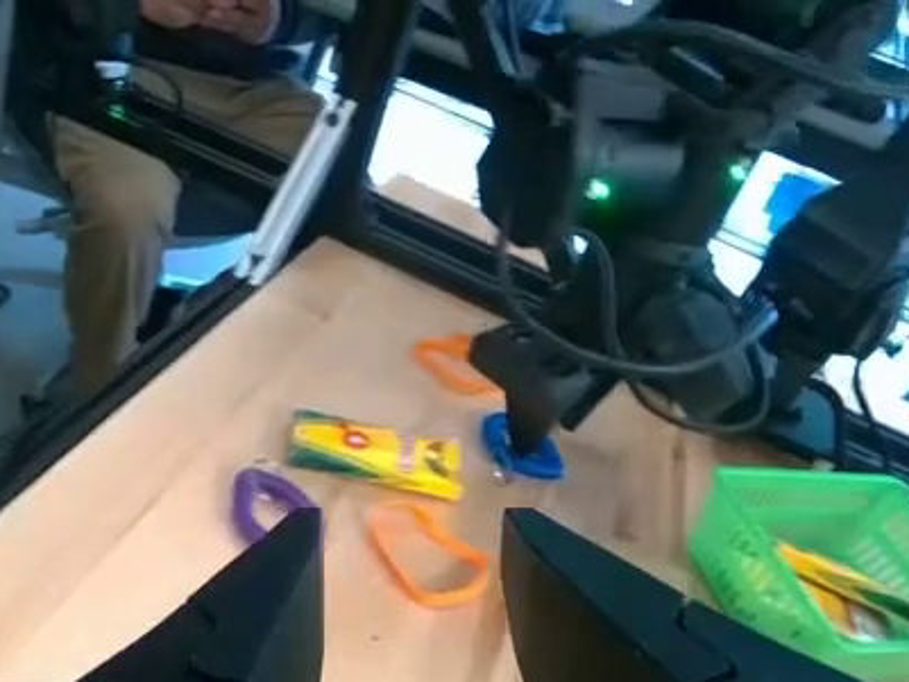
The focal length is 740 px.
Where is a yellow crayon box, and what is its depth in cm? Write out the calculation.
Location: (338, 445)
Edges: (291, 437), (460, 471)
Span in the image = sqrt((460 - 291)^2 + (471 - 437)^2) = 172 px
Physical span ≈ 9.5 cm
Distance = focal length * physical span / span in the image = 740 * 9.5 / 172 = 40.9 cm
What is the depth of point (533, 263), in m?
0.606
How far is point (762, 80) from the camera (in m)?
0.291
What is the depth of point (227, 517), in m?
0.355
